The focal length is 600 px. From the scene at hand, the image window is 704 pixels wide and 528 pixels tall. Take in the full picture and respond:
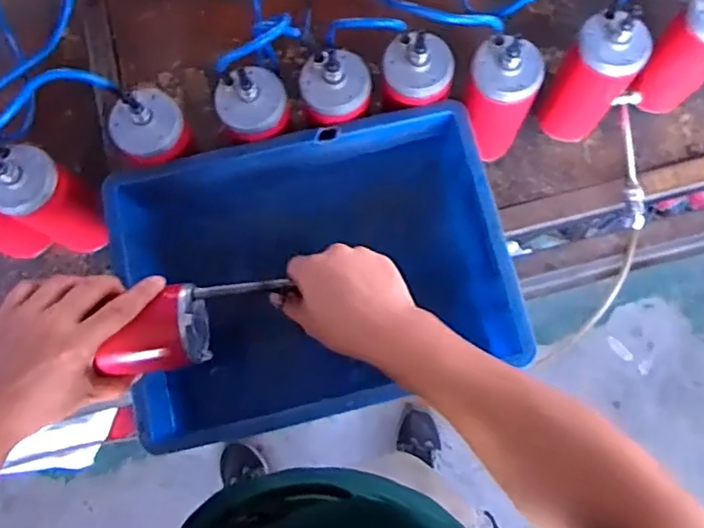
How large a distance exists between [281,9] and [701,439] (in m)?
1.328

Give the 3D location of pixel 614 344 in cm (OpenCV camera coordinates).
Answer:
(65.6, 20.2, 149.1)

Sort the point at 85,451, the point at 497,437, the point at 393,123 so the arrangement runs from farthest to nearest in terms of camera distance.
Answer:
1. the point at 85,451
2. the point at 393,123
3. the point at 497,437

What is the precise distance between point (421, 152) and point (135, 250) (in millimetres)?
356

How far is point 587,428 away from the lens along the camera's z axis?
379 millimetres

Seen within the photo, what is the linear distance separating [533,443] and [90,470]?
128.7cm

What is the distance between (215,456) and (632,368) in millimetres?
1038

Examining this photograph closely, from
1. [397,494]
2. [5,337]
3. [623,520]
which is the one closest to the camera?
[623,520]

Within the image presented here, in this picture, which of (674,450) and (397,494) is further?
(674,450)

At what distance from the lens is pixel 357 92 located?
0.629 meters

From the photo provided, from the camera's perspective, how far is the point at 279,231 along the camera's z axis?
72.9cm

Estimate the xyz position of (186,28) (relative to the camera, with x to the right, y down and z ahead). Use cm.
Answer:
(-23.0, -32.7, 82.8)

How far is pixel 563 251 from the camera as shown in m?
0.743

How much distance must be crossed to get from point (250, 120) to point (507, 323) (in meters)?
0.343

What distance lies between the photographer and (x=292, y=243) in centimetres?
74.5

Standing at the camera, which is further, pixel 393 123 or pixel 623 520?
pixel 393 123

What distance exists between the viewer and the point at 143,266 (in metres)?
0.637

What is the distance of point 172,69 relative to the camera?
0.811m

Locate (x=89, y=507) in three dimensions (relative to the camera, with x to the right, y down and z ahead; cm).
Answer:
(-61.7, 57.3, 140.4)

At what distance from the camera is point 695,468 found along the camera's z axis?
1.398 metres

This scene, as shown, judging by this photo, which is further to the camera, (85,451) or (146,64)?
(85,451)

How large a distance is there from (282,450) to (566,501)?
3.747ft

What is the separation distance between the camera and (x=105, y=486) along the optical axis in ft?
4.644
